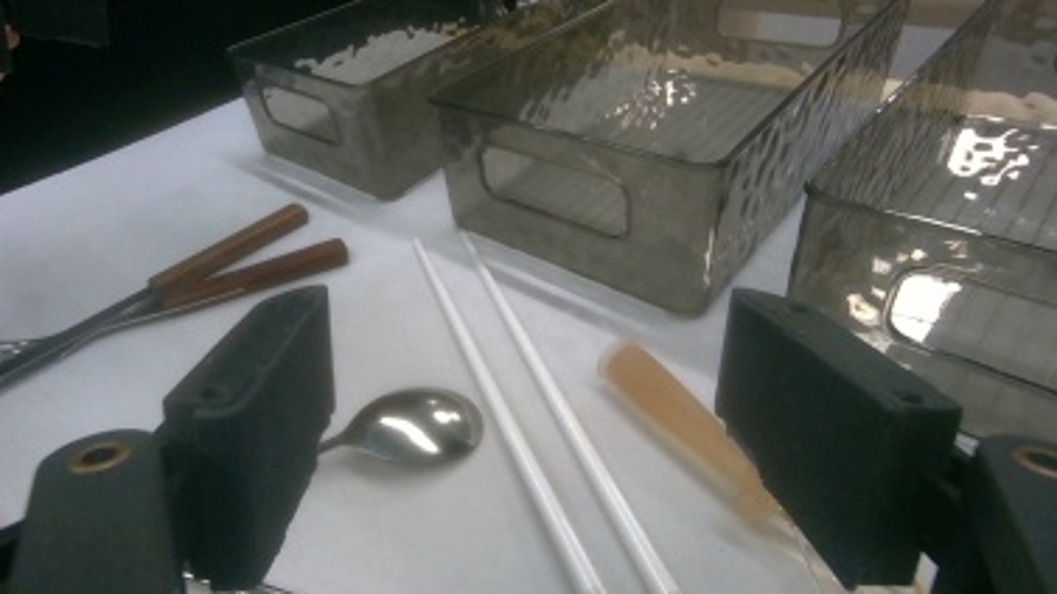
The length of the spoon is what? 2.0 inches
ok so the white chopstick at (592, 592) and the spoon, which one is further away from the camera in this shot The spoon
